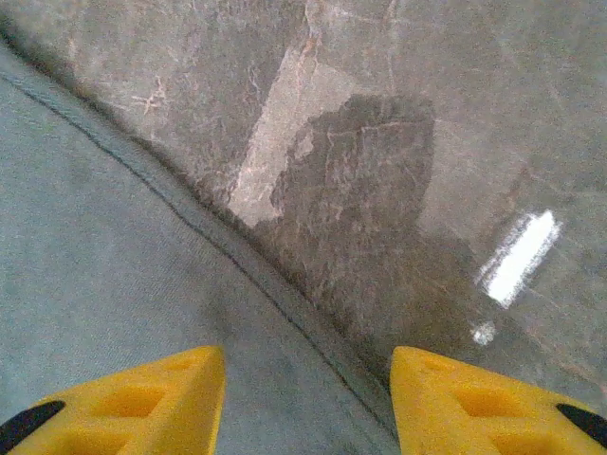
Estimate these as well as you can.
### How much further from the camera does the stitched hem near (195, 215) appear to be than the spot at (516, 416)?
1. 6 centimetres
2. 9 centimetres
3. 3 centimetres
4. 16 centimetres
3

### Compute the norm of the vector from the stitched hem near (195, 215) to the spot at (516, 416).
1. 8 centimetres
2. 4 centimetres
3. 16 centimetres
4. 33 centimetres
1

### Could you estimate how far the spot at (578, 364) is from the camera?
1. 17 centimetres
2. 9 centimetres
2

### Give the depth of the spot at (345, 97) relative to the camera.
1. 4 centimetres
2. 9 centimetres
2

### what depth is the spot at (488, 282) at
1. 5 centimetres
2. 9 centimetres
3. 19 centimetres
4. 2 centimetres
2

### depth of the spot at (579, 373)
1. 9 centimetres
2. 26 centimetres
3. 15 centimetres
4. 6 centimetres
1

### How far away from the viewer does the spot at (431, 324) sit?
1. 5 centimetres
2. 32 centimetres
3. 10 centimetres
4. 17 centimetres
3

